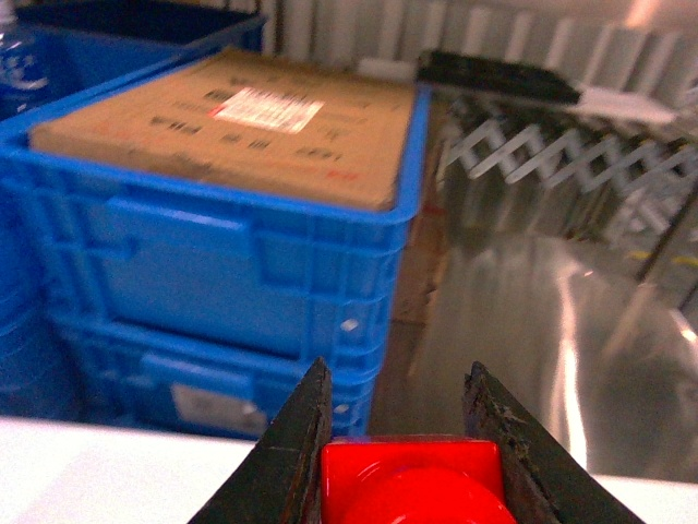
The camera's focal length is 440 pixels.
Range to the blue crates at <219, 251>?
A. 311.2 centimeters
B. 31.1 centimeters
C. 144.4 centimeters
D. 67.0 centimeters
B. 31.1 centimeters

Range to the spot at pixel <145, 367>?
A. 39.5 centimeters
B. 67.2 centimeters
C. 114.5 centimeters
A. 39.5 centimeters

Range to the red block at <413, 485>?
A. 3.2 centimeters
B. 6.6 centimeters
B. 6.6 centimeters

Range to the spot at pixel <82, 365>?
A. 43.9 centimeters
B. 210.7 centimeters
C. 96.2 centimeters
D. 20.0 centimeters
A. 43.9 centimeters

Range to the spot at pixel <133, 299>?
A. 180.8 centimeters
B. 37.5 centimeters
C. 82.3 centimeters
B. 37.5 centimeters

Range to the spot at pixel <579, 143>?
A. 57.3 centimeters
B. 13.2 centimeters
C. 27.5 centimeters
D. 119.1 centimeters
D. 119.1 centimeters

